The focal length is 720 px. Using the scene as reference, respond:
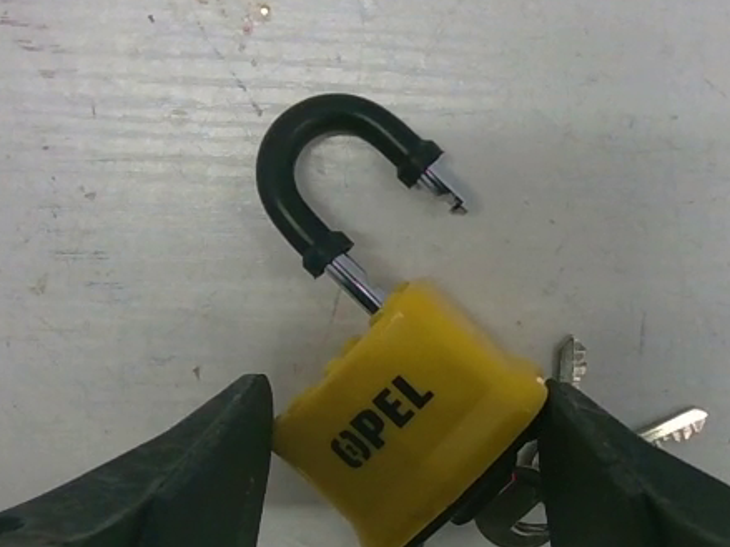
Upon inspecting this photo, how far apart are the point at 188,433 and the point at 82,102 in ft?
0.268

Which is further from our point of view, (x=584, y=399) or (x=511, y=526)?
(x=511, y=526)

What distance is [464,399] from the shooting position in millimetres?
131

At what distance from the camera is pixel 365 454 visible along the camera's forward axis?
13.5cm

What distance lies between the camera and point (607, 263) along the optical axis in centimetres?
15.6

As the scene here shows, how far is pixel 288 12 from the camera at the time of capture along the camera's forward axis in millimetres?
152

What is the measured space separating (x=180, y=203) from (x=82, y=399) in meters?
0.050

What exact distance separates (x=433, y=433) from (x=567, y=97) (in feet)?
0.249

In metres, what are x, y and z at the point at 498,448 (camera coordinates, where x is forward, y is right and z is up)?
(0.129, 0.024, -0.032)

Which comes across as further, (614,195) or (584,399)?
(614,195)

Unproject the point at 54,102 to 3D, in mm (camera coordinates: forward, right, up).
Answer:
(156, -64, 35)

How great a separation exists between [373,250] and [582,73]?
5.8cm

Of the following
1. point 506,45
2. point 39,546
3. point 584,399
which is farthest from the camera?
point 506,45

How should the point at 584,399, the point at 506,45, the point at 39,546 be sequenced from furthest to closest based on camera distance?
1. the point at 506,45
2. the point at 584,399
3. the point at 39,546

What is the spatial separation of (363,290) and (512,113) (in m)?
0.049

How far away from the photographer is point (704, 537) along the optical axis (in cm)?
6.4

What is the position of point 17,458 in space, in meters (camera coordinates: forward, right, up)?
(0.167, -0.079, -0.042)

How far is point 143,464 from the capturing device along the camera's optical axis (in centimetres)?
9.8

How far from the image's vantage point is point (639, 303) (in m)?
0.157

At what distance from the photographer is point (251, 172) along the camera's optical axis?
15.6cm

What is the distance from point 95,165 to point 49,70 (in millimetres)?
21

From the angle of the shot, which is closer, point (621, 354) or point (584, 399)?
point (584, 399)

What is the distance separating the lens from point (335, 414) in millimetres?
137
